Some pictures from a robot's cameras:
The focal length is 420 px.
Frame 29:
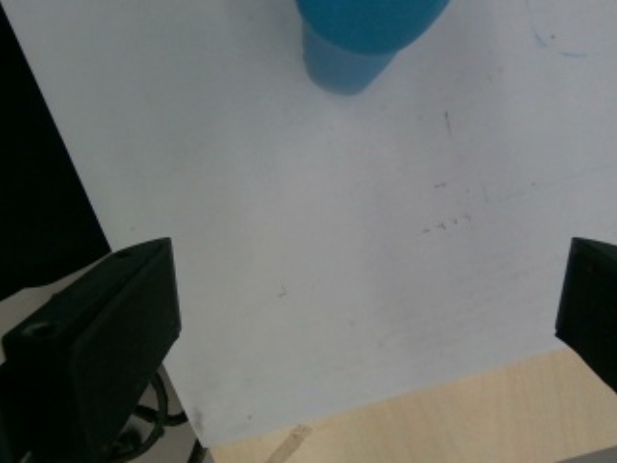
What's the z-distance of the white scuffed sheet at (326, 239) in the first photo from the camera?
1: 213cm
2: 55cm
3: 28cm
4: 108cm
3
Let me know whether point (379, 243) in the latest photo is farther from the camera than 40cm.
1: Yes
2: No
2
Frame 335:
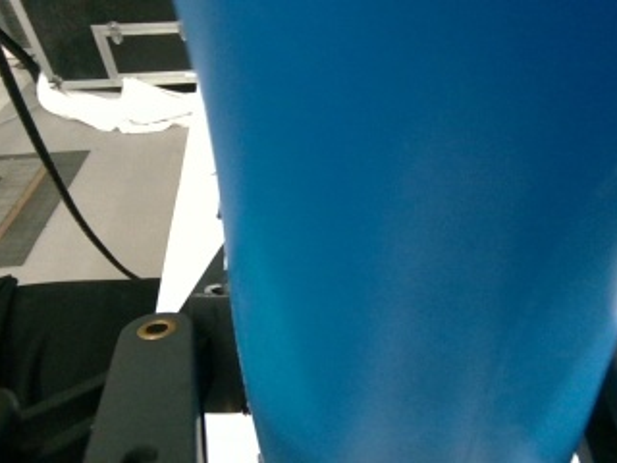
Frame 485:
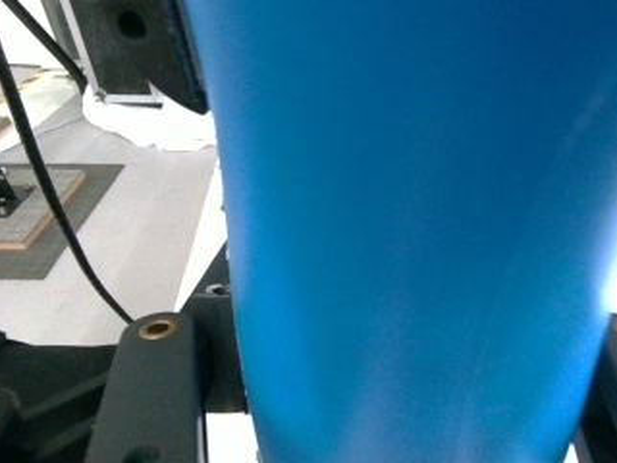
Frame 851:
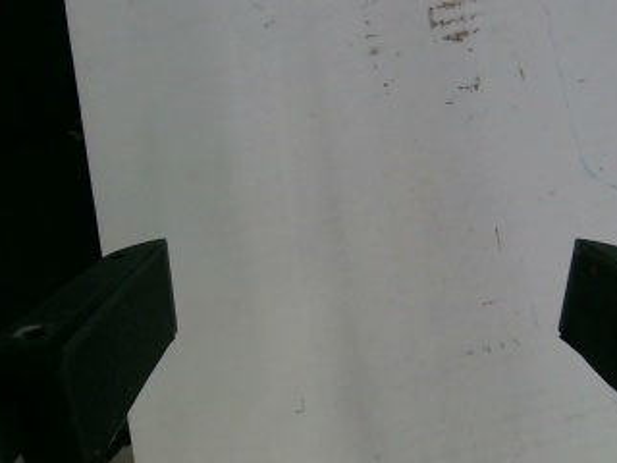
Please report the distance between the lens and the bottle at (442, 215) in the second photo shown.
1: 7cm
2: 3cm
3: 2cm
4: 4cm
4
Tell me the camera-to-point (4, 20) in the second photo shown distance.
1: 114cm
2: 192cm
2
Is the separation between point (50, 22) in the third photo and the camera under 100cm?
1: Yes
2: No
2
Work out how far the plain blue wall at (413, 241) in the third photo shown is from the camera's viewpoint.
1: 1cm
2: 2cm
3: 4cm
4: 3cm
3
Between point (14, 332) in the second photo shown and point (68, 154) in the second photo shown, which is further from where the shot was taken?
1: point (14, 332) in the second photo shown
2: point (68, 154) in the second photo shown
2
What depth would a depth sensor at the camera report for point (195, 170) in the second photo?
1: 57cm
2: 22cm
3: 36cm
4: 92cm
3
